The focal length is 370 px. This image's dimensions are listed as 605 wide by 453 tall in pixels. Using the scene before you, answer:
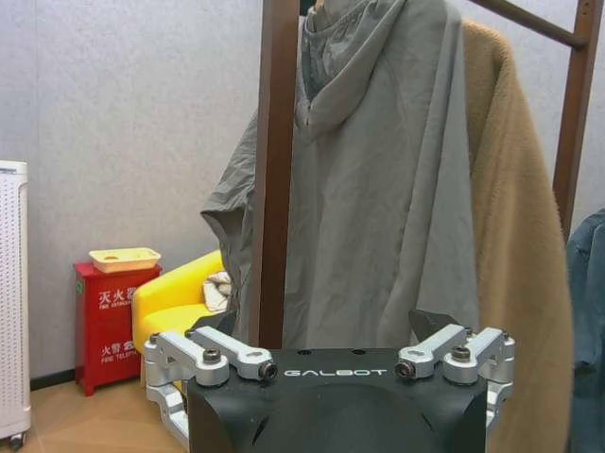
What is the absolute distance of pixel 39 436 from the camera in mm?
1497

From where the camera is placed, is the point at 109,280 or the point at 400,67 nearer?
the point at 400,67

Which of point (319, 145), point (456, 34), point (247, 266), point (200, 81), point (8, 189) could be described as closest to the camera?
point (456, 34)

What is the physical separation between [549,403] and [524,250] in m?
0.169

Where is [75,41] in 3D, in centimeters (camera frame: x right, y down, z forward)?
(-105.0, -87.4, 169.1)

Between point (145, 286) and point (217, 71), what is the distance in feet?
4.262

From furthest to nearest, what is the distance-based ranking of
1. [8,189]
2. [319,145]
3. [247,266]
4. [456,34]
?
[8,189] → [247,266] → [319,145] → [456,34]

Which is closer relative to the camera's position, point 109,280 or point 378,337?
point 378,337

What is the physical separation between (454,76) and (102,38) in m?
1.949

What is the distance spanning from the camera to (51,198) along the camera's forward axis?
1716 millimetres

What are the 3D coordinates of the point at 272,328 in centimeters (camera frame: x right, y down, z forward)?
(-4.3, 13.2, 50.8)

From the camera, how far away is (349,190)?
1.457 feet

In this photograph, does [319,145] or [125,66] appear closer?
[319,145]

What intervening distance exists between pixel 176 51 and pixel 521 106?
204.8 centimetres

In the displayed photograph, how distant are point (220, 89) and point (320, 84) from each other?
6.284 feet

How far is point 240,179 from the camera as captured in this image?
25.55 inches

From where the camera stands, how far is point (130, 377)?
1873mm

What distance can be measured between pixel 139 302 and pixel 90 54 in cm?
119.7

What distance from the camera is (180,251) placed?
2173 millimetres

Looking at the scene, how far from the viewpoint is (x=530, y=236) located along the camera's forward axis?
39.2cm

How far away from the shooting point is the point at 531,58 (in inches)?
62.42

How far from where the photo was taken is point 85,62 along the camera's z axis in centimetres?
173.1

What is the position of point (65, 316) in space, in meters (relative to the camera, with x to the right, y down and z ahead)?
(-1.174, 0.418, 1.819)
